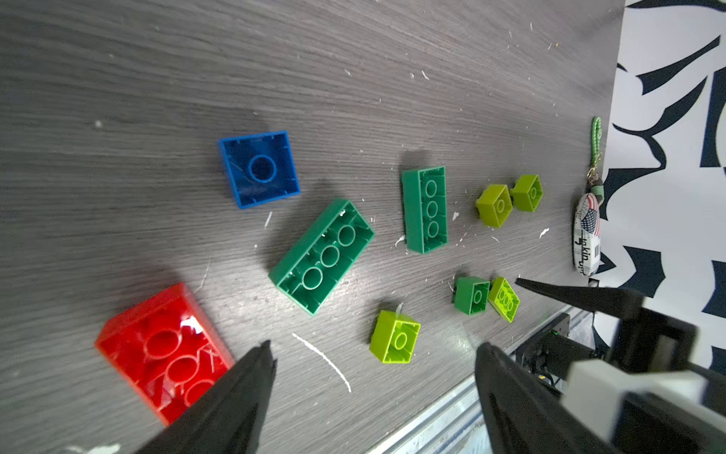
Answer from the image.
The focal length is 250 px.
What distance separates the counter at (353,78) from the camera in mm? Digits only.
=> 175
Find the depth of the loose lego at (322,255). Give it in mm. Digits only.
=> 160
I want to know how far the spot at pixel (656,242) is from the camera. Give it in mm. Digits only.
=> 544
